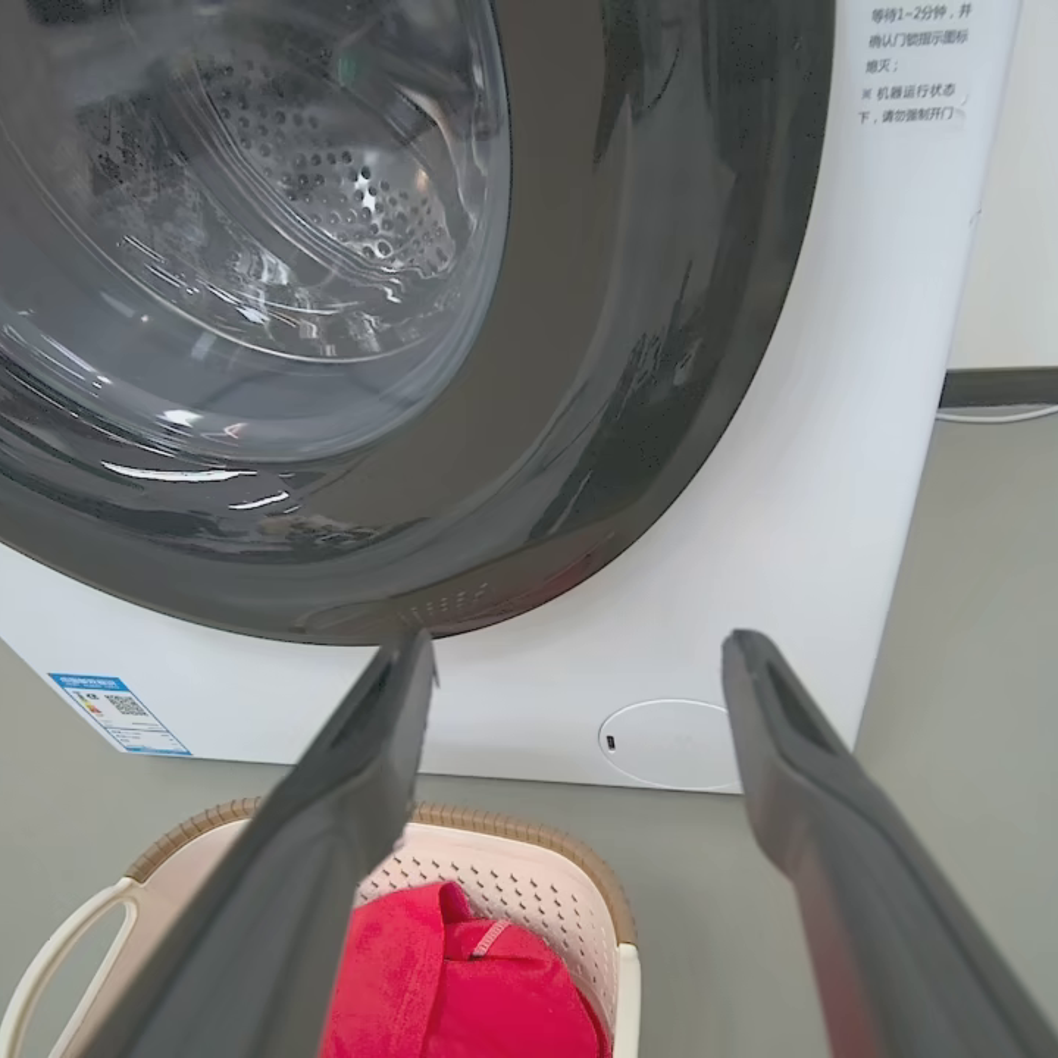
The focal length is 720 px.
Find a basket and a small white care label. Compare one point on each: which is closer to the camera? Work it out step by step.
Basket: at (531, 876), depth ~ 40.4 cm
Small white care label: at (916, 56), depth ~ 20.5 cm
Depths: 20.5 < 40.4
Closer to the camera: small white care label
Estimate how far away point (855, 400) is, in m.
0.28
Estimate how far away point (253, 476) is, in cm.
35.0
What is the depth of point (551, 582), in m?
0.33
